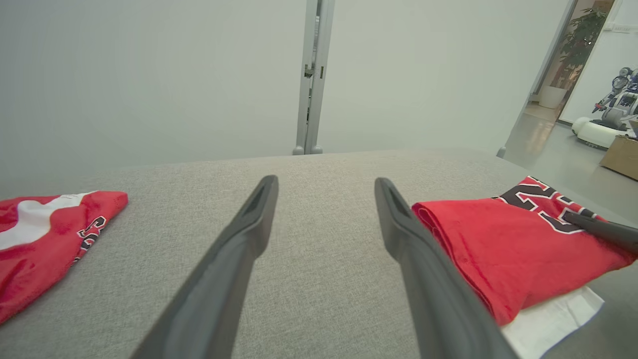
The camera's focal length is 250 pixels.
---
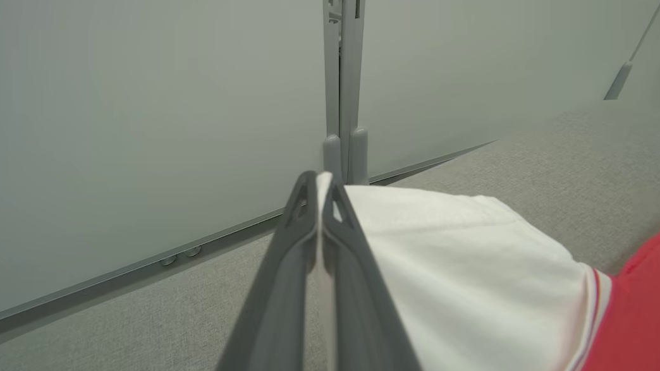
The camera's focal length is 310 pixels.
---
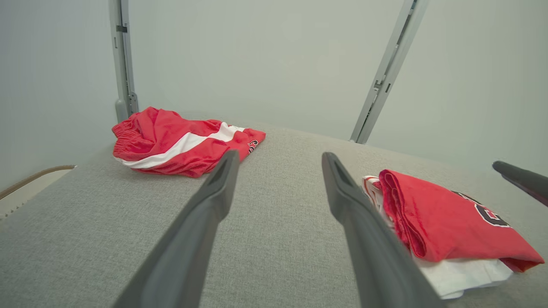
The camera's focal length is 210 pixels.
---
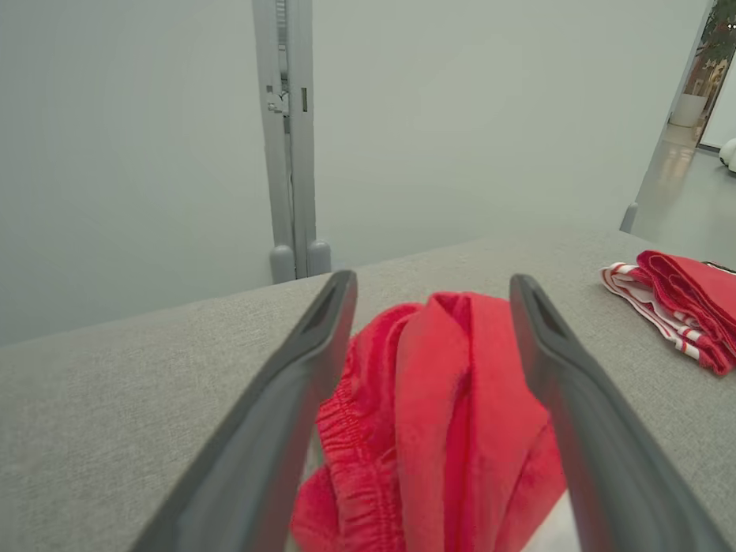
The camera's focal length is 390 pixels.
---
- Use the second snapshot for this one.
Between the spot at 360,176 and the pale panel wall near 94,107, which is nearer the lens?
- The pale panel wall near 94,107
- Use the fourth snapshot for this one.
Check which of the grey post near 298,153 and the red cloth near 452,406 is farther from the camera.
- The grey post
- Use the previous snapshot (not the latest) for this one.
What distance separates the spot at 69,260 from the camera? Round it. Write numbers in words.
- Nineteen centimetres
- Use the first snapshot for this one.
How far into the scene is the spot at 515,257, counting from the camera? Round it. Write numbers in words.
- Twenty-four centimetres
